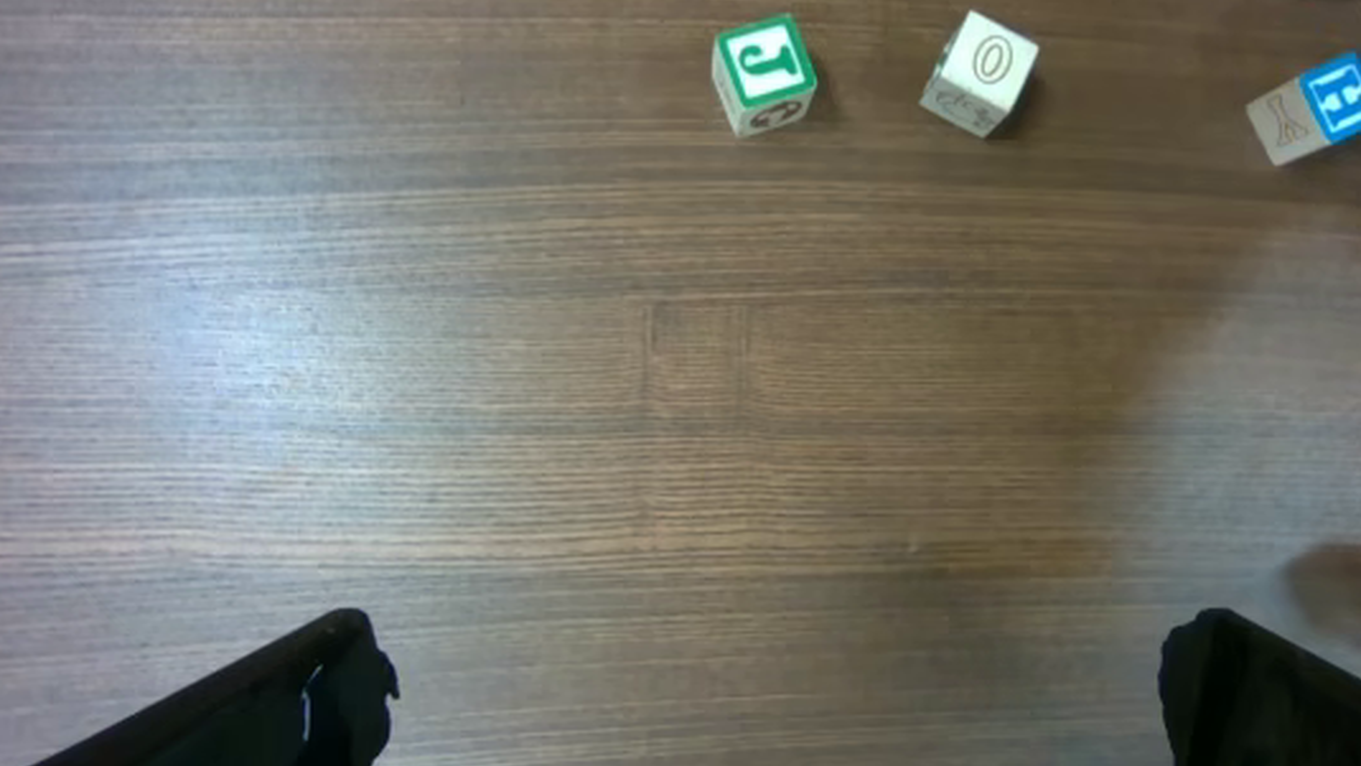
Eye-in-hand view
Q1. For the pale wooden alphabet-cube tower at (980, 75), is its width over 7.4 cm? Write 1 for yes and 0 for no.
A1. 0

